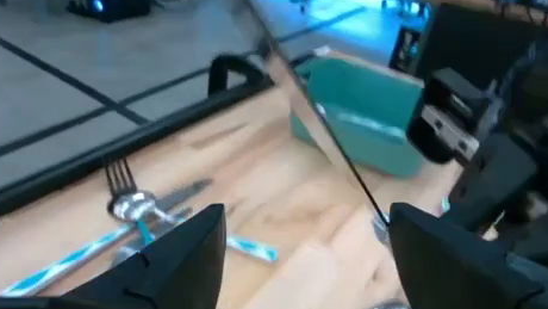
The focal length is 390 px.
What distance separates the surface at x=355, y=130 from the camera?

Looking through the camera, the surface at x=355, y=130 is about 48.0cm away.

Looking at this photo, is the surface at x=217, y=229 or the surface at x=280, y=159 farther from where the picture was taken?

For the surface at x=217, y=229 versus the surface at x=280, y=159, the deeper object is the surface at x=280, y=159.

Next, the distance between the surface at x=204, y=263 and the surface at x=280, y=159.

The real-world distance between the surface at x=204, y=263 and the surface at x=280, y=159 is approximately 40.6cm.

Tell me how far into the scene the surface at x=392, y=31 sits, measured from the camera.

The image puts the surface at x=392, y=31 at a depth of 368.5cm.

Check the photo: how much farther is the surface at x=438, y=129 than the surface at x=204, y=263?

From the viewpoint, the surface at x=438, y=129 is farther than the surface at x=204, y=263 by approximately 16.4cm.

